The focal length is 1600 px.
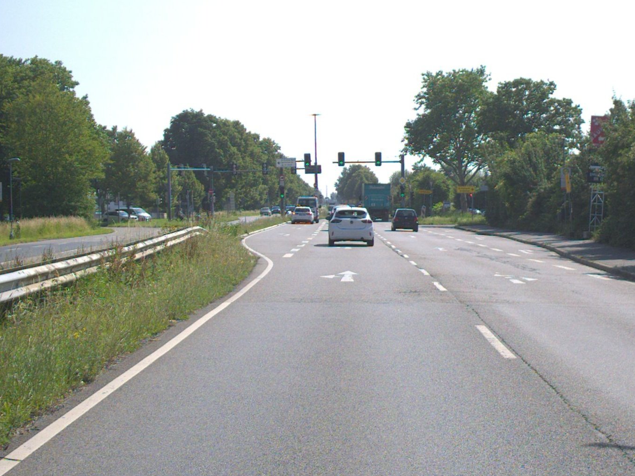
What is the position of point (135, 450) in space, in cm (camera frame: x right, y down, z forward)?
(-115, 133, 1015)

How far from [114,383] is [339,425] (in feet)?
10.6

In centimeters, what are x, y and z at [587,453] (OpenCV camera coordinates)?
(169, 134, 1000)

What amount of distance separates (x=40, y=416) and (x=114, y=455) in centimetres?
127

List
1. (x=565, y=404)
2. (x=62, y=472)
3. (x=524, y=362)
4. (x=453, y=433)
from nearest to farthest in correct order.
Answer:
(x=62, y=472) < (x=453, y=433) < (x=565, y=404) < (x=524, y=362)

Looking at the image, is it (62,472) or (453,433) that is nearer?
(62,472)

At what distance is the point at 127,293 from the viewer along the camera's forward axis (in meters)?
21.1

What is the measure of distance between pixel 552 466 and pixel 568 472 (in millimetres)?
292

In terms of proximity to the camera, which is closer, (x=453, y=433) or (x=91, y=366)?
(x=453, y=433)

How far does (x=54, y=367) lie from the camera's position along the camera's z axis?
1212 cm

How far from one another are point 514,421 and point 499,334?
7.66 metres

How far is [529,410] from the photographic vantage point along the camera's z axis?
12.3m

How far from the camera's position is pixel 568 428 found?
1116 cm

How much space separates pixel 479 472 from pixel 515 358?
721 cm

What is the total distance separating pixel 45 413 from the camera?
36.9 feet

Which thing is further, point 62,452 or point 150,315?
point 150,315

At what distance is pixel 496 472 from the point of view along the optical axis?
9377mm

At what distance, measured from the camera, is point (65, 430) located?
1095 cm

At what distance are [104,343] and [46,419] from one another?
3.51 m

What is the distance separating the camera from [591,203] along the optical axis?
76285 millimetres

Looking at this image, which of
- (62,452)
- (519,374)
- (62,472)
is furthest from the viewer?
(519,374)

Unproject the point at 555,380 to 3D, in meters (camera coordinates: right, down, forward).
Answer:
(2.12, 1.26, 14.24)

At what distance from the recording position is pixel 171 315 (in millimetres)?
19690
